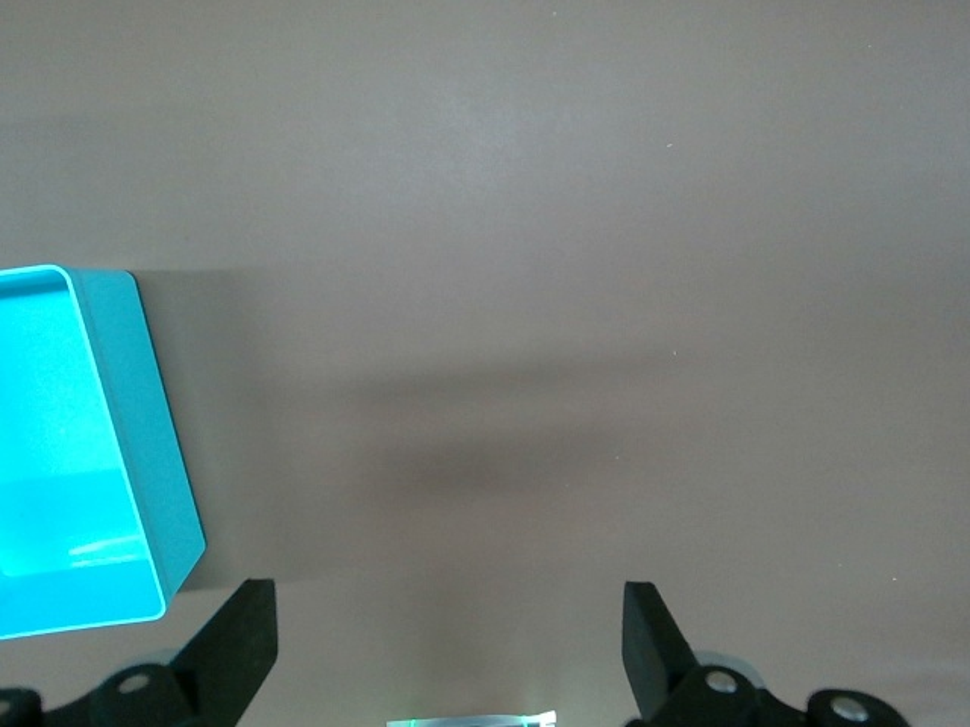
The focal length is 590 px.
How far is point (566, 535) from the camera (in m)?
0.624
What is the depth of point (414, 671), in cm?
66.4
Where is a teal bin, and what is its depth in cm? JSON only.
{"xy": [102, 541], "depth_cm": 62.5}
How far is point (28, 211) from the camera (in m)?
0.543
